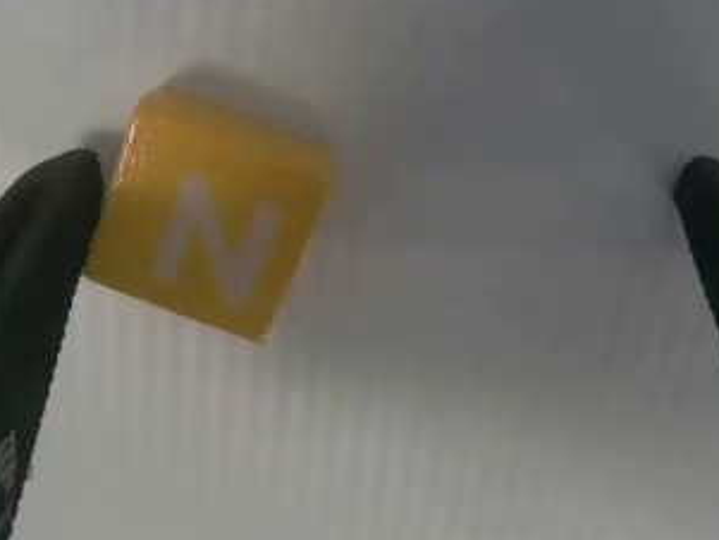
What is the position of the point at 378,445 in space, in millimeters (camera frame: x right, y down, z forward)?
(3, 32, 144)

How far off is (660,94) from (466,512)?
8.3cm

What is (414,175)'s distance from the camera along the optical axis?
4.89 inches

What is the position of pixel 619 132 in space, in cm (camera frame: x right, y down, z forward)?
(4.0, -2.2, 12.2)

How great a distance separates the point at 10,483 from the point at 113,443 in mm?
55

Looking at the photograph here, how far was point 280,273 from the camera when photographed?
11.5 cm

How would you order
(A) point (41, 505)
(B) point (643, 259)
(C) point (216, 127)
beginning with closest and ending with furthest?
(C) point (216, 127) < (B) point (643, 259) < (A) point (41, 505)

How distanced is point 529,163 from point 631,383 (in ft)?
0.147

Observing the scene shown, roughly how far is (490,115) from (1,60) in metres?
0.077

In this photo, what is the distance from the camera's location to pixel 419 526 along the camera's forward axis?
152 mm

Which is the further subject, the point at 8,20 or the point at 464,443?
the point at 464,443

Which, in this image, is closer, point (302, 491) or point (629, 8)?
point (629, 8)

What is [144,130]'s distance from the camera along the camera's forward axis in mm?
107

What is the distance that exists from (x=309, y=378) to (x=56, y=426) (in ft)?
0.159

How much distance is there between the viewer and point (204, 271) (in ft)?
0.376

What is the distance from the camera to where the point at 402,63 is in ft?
0.384

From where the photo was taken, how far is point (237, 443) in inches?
5.68

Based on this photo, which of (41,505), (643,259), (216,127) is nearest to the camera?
(216,127)

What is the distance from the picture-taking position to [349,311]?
134 millimetres

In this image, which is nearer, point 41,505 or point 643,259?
point 643,259

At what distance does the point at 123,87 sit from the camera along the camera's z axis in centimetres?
11.8

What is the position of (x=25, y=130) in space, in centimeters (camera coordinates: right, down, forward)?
(-5.4, -2.2, 12.1)

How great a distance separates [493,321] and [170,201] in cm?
5.8
